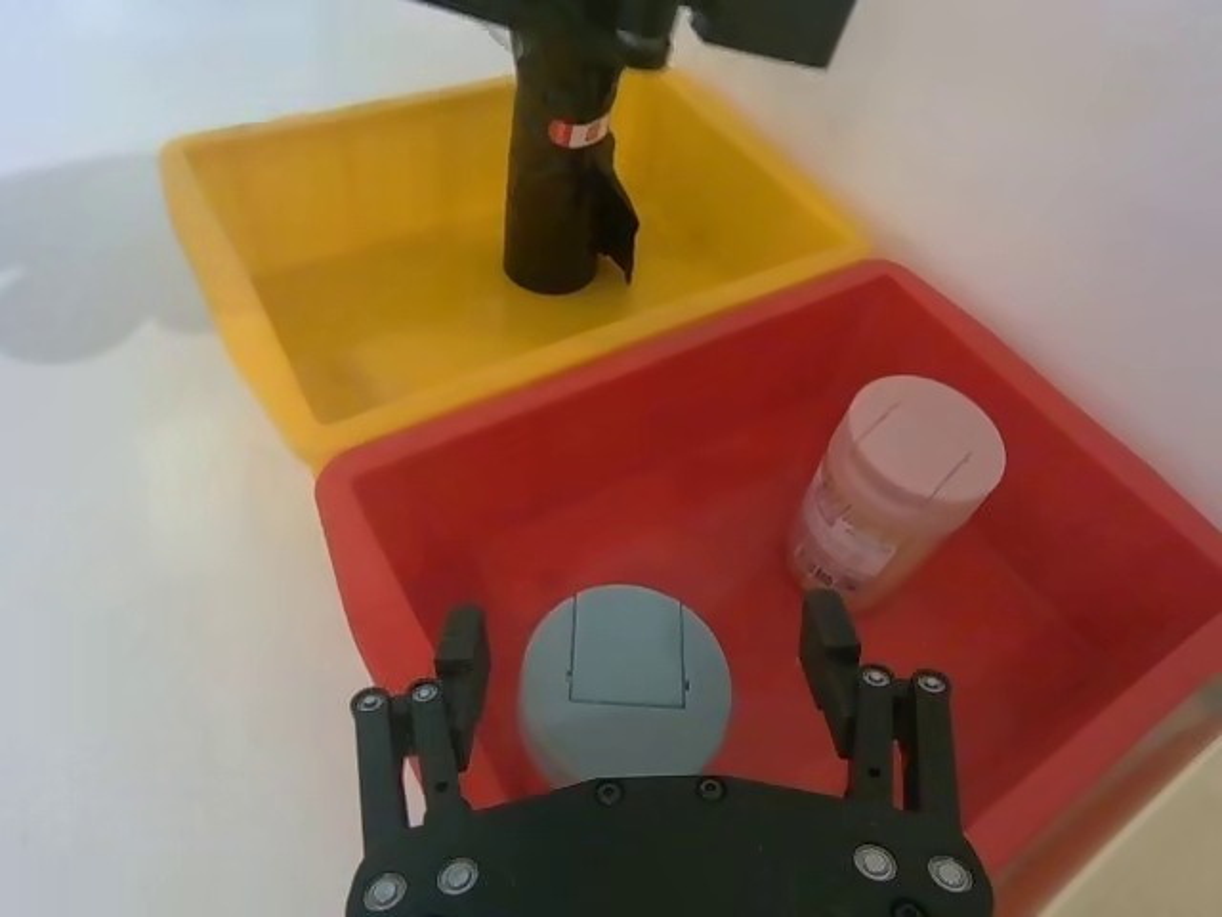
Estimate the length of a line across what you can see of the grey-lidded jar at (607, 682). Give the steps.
Real size ≈ 4.9 cm
Opposite edges: (519, 691), (728, 672)
Size in the image = √((728 − 519)² + (691 − 672)²) = 210 px
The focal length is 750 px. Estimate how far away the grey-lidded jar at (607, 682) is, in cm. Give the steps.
Distance = focal length × real size ÷ size in the image = 750 × 4.9 ÷ 210 = 17.5 cm
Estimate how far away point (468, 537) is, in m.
0.272
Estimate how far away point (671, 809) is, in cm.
10.8
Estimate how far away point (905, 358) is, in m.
0.305
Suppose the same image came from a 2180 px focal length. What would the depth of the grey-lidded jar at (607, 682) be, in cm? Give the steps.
Distance = focal length × real size ÷ size in the image = 2180 × 4.9 ÷ 210 = 50.9 cm
